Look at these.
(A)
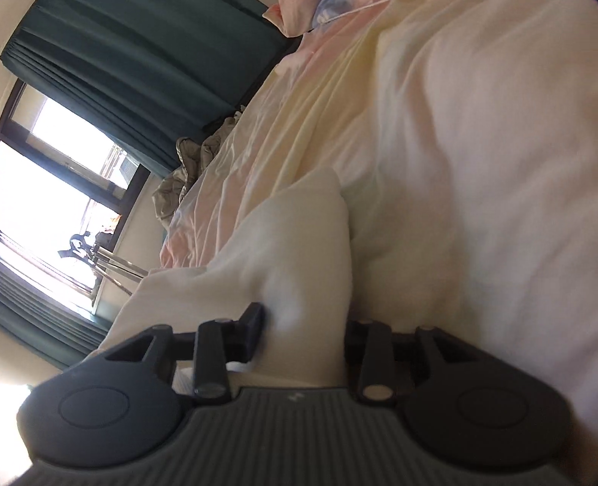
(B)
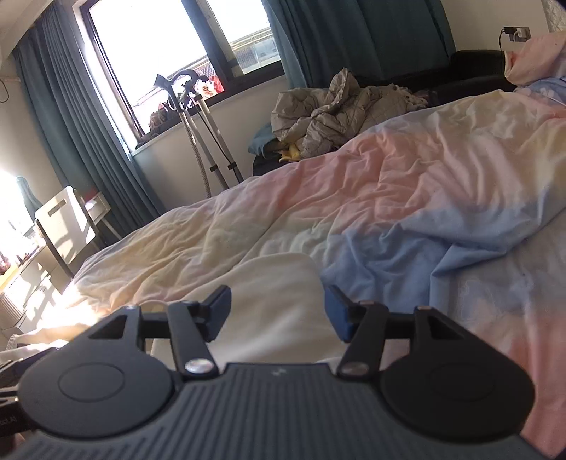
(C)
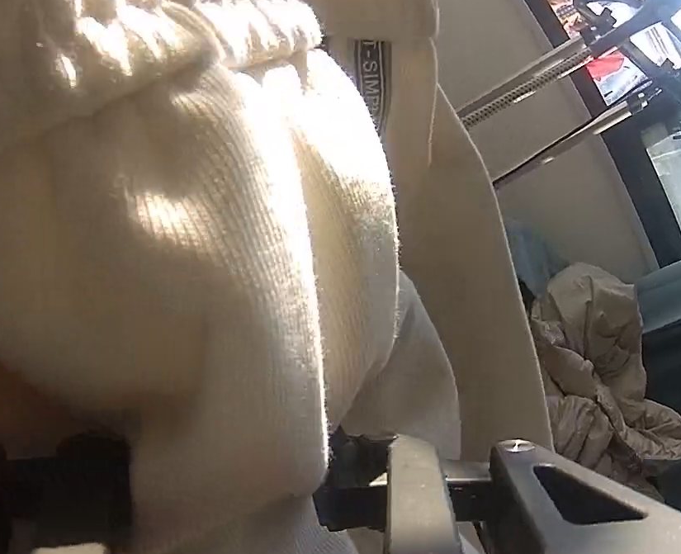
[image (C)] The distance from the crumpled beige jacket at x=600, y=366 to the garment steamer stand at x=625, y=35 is 0.70m.
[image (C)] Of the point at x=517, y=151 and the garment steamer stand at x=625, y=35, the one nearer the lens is the garment steamer stand at x=625, y=35.
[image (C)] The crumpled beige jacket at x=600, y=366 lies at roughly 1.29m from the camera.
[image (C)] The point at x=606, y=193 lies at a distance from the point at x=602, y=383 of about 0.52m.
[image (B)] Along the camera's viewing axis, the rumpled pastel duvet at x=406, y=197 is 0.39m out.
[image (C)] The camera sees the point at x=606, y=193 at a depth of 1.49m.
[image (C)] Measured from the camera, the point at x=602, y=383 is 1.23m away.
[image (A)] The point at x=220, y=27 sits 1.29m from the camera.
